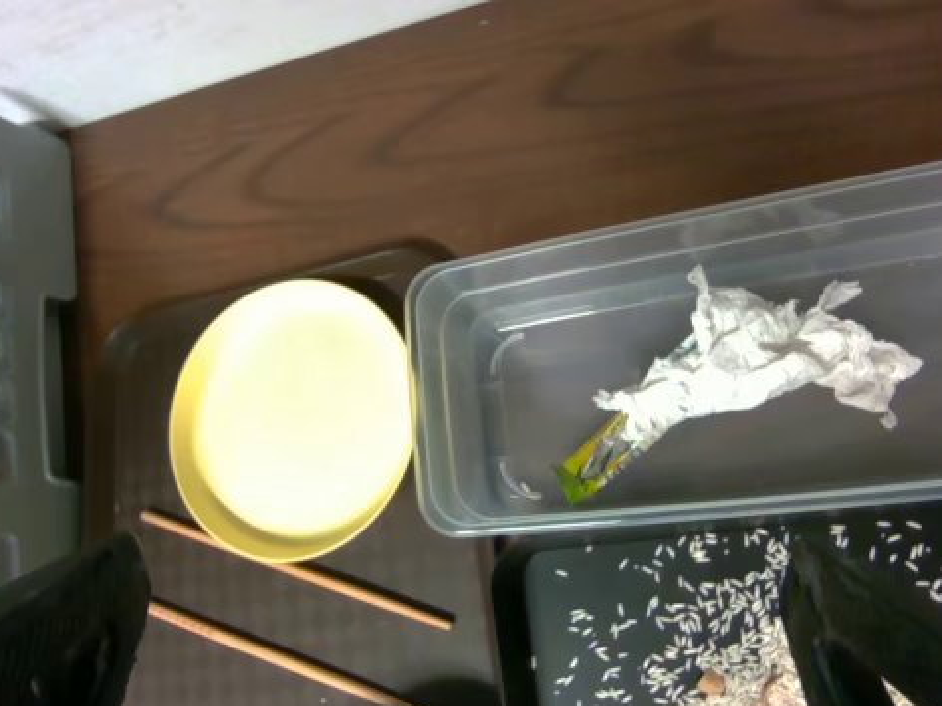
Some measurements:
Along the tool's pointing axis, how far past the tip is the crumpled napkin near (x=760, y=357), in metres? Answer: Approx. 0.213 metres.
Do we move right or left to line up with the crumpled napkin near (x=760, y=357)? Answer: Going by the photo, right.
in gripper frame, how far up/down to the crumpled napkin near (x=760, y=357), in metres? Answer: The up/down move of the end effector in its own frame that lines it up with the crumpled napkin near (x=760, y=357) is 0.060 metres down.
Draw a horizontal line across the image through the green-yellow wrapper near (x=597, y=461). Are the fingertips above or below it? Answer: In the image, the fingertips are below the green-yellow wrapper near (x=597, y=461).
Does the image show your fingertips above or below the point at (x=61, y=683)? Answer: In the image, the fingertips are above the point at (x=61, y=683).
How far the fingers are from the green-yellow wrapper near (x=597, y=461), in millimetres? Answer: 254 millimetres from the fingertips.
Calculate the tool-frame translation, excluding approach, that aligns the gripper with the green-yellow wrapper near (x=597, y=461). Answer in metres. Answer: It's 0.073 metres to the right and 0.120 metres down in the gripper's frame.
